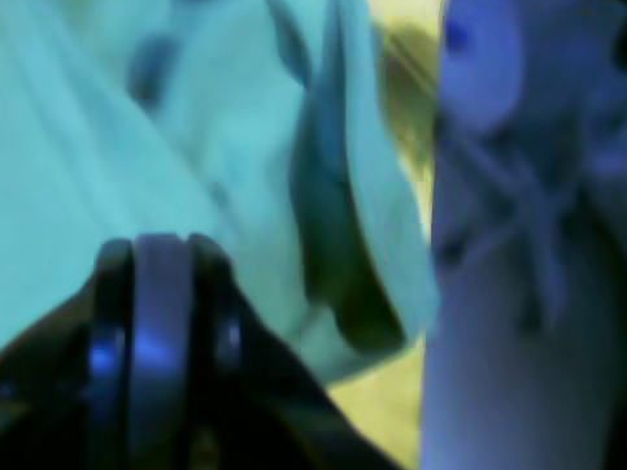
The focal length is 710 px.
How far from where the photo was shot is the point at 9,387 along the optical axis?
0.082m

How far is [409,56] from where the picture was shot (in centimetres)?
50.1

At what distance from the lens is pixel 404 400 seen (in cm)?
36.5

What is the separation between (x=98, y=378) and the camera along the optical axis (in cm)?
8.9

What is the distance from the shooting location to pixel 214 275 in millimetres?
103

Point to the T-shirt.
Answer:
[85, 109]

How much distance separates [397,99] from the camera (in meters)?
0.476
